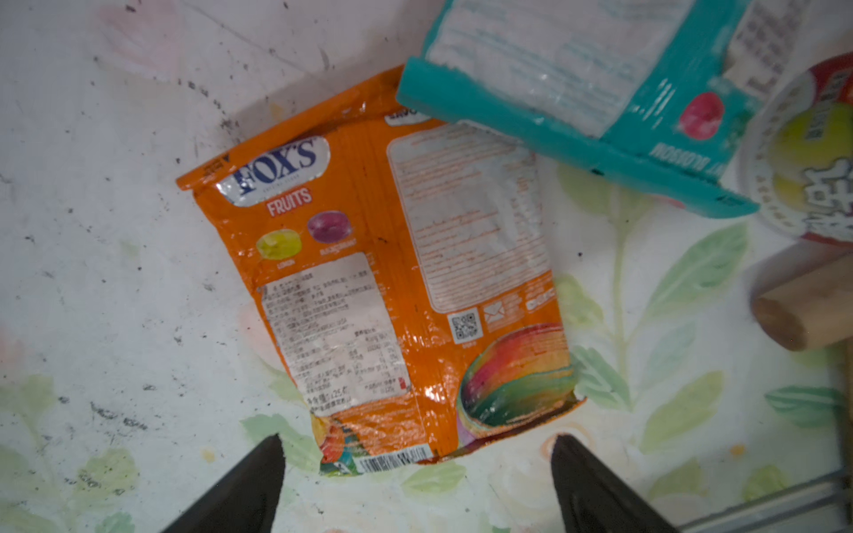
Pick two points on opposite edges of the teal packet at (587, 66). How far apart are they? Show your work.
True size ≈ 10.8 cm
Edges: (432, 28), (759, 108)
Apparent size = √((759 - 432)² + (108 - 28)²) = 337 px
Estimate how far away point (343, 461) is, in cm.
13.6
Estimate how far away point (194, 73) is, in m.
0.122
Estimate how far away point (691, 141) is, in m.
0.097
